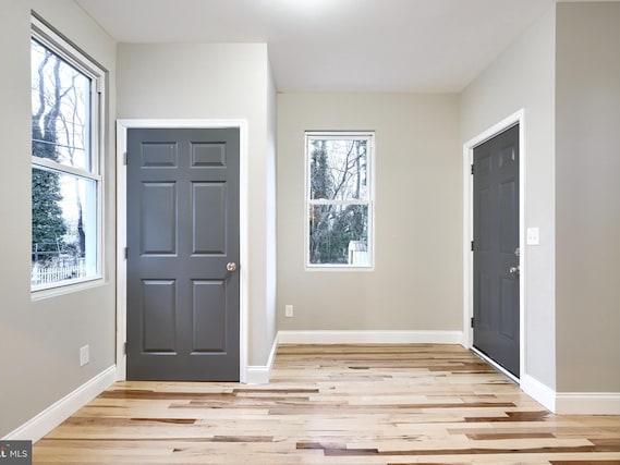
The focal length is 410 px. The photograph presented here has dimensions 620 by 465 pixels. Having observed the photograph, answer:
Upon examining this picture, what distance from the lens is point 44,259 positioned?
2.48 meters

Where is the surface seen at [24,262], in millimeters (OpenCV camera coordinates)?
(-1540, 164, 2208)

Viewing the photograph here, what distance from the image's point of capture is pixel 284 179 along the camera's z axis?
4.44 meters

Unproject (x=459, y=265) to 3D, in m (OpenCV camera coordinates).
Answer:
(1.60, 0.35, 4.45)

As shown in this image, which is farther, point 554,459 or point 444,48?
point 444,48

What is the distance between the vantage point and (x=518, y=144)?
3.22 m

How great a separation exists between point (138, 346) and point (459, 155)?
3.64 meters

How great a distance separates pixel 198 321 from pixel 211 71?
198 centimetres

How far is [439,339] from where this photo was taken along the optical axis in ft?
14.6

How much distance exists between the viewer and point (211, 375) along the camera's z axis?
325 cm

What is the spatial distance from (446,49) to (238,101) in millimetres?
1759

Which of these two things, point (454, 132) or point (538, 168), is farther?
point (454, 132)

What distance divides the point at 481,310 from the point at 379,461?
7.72ft

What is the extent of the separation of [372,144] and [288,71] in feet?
4.02

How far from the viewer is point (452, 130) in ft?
14.7

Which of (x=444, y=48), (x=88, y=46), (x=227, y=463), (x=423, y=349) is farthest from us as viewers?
(x=423, y=349)

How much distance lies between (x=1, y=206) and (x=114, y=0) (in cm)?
153

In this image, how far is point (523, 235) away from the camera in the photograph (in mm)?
3097

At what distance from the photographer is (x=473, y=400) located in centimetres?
295

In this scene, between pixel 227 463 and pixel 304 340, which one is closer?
pixel 227 463

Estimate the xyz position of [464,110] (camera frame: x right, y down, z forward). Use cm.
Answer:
(162, -128, 434)

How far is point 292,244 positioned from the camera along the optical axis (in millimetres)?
4443

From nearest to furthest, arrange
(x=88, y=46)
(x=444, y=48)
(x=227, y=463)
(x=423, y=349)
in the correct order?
(x=227, y=463), (x=88, y=46), (x=444, y=48), (x=423, y=349)
